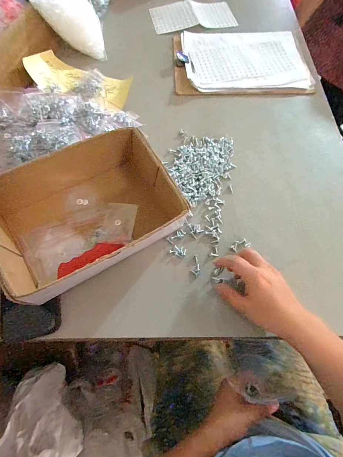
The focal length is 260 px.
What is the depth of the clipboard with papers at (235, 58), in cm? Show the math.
Endpoints: (173, 66), (307, 66)
Real span ≈ 32.5 cm
Span in the image = 307 − 173 = 134 px
Distance = focal length × real span ÷ span in the image = 260 × 32.5 ÷ 134 = 63.1 cm
